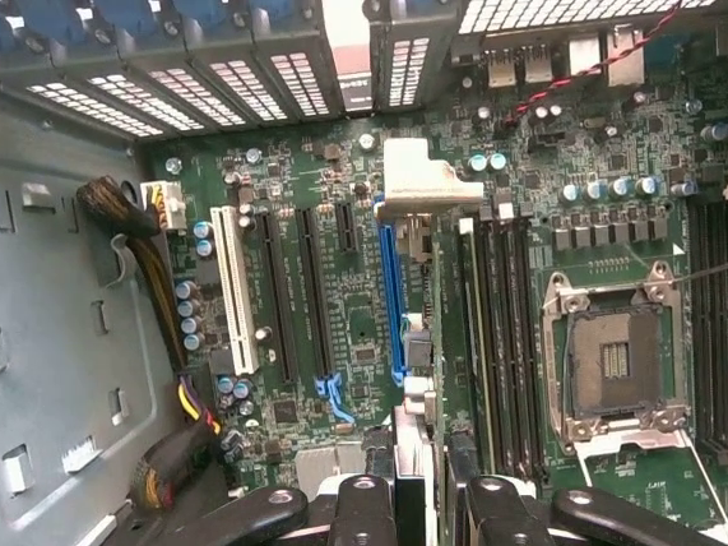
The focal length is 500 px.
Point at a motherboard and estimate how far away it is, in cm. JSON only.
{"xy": [304, 179], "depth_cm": 26.0}
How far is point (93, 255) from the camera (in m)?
0.208
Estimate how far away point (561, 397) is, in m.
0.274
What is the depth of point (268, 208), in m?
0.261
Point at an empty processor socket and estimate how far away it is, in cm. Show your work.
Pixel: (615, 357)
Edges: (545, 363), (683, 352)
Span in the image = sqrt((683 - 545)**2 + (363 - 352)**2) = 138 px
Real span ~ 7.7 cm
Depth = focal length * real span / span in the image = 500 * 7.7 / 138 = 27.9 cm
